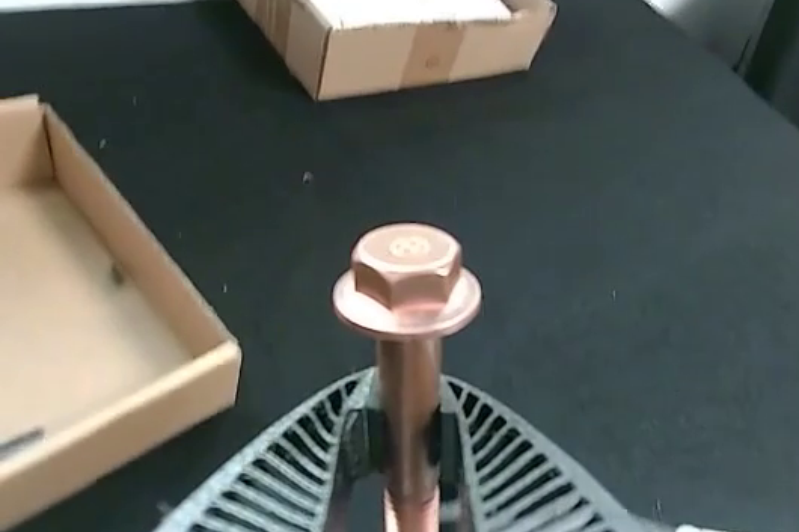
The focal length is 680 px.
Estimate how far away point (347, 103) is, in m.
0.450
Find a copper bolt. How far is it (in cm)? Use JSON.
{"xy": [407, 293], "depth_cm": 10.0}
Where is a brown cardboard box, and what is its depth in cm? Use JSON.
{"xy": [339, 62], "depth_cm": 43.0}
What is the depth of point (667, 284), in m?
0.446
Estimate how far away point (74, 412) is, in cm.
26.0
